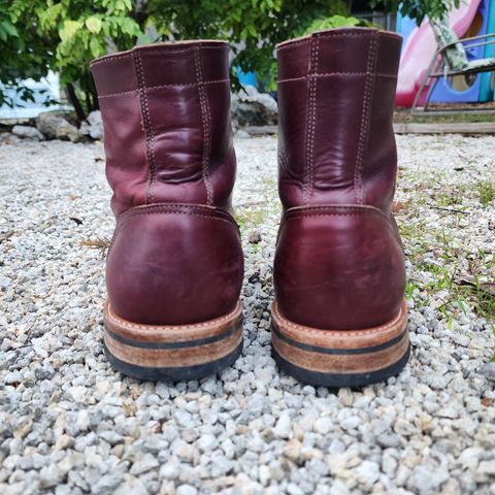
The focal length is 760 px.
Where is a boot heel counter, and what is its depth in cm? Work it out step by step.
Location: (174, 265)
Opposite edges: (106, 277), (241, 252)
Size in the image = sqrt((241 - 106)^2 + (277 - 252)^2) = 137 px
Actual size: about 7.7 cm
Depth = focal length * actual size / size in the image = 760 * 7.7 / 137 = 42.7 cm
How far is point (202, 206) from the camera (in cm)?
43.3
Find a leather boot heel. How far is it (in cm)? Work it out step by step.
Location: (340, 352)
Opposite edges: (272, 351), (408, 352)
Size in the image = sqrt((408 - 272)^2 + (352 - 351)^2) = 136 px
Actual size: about 7.6 cm
Depth = focal length * actual size / size in the image = 760 * 7.6 / 136 = 42.5 cm
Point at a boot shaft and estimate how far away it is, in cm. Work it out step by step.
Location: (338, 119)
Opposite edges: (334, 203), (342, 30)
Size in the image = sqrt((342 - 334)^2 + (203 - 30)^2) = 173 px
Actual size: about 9.7 cm
Depth = focal length * actual size / size in the image = 760 * 9.7 / 173 = 42.6 cm
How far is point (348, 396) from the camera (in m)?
0.427
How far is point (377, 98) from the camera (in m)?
0.425
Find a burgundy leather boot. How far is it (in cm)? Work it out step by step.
Location: (337, 210)
Opposite edges: (337, 31), (340, 384)
Size in the image = sqrt((340 - 337)^2 + (384 - 31)^2) = 353 px
Actual size: about 19.6 cm
Depth = focal length * actual size / size in the image = 760 * 19.6 / 353 = 42.2 cm
